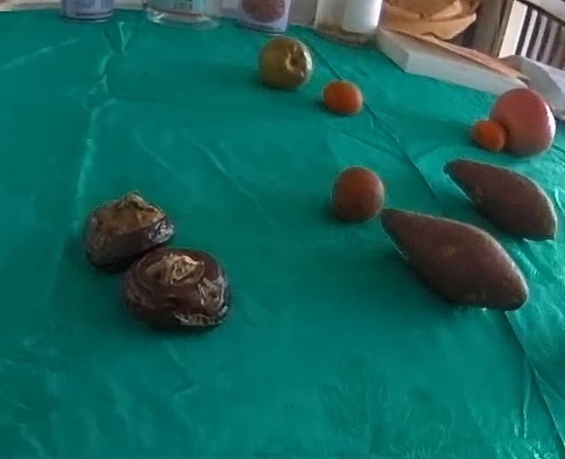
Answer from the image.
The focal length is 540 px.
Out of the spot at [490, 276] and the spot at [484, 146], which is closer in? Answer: the spot at [490, 276]
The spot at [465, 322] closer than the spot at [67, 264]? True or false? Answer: false
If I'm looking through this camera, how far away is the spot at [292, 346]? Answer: 22.7 centimeters
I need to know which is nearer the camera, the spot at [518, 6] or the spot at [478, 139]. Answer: the spot at [478, 139]
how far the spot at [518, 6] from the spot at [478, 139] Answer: 229.6 centimeters
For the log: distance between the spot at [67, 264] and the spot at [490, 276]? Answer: 20.9 centimeters
